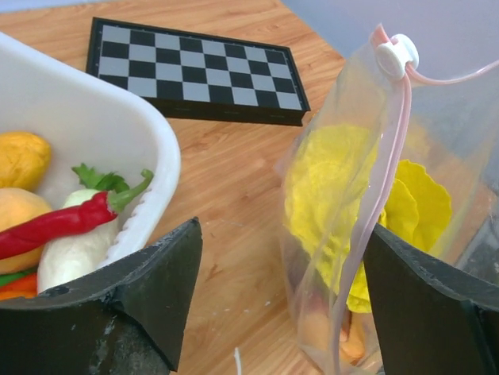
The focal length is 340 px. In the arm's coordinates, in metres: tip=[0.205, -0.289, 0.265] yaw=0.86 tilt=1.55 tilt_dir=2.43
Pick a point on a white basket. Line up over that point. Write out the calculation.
White basket: at (11, 89)
Spot straight below the gripper: (208, 353)
Gap right in the picture ≈ -0.228 m
Gap up in the picture ≈ 0.193 m
Picture right, in the arm's axes = (cos(yaw), sin(yaw)) = (cos(0.86), sin(0.86)) = (0.652, 0.758)
Picture up, in the arm's axes = (-sin(yaw), cos(yaw)) = (-0.758, 0.652)
Move = gap right · picture right + gap up · picture up = -0.228 · (0.652, 0.758) + 0.193 · (-0.758, 0.652) = (-0.295, -0.047) m
Target = tip + move = (0.205, -0.289) + (-0.295, -0.047) = (-0.090, -0.336) m
Distance to move = √((-0.295)² + (-0.047)²) = 0.299 m
Already lined up (within 0.02 m)? 0.299 ≥ 0.02, so no
